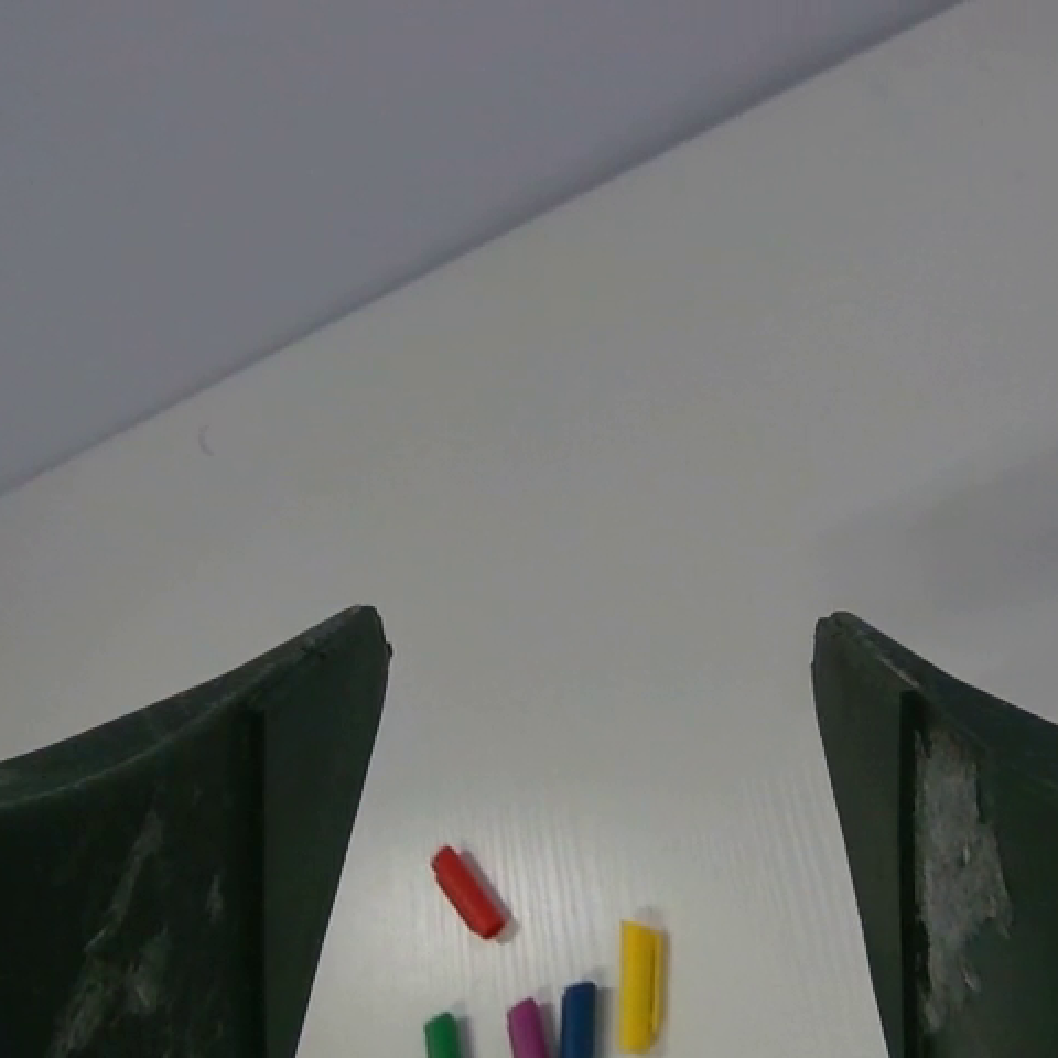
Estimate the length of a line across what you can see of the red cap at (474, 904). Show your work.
Physical size ≈ 4.2 cm
Opposite edges: (438, 854), (497, 936)
Size in pixels = √((497 - 438)² + (936 - 854)²) = 101 px
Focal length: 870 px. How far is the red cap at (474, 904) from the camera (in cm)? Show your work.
Distance from the camera = focal length × physical size / size in pixels = 870 × 4.2 / 101 = 36.2 cm
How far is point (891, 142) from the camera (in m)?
0.469
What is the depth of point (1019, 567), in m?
0.329
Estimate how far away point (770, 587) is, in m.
0.369
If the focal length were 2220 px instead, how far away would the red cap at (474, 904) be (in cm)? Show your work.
Distance from the camera = focal length × physical size / size in pixels = 2220 × 4.2 / 101 = 92.3 cm
